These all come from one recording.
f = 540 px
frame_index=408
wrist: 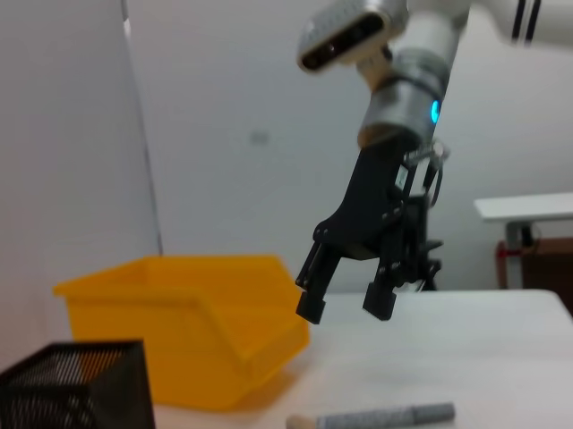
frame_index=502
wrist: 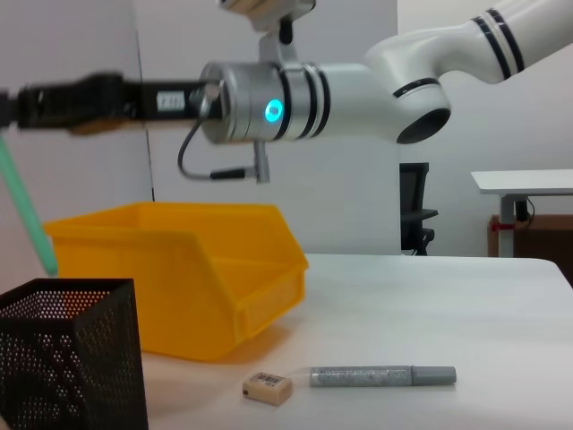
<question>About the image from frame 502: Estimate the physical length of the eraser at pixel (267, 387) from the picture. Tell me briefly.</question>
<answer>At its longest, the eraser at pixel (267, 387) measures roughly 3.8cm.</answer>
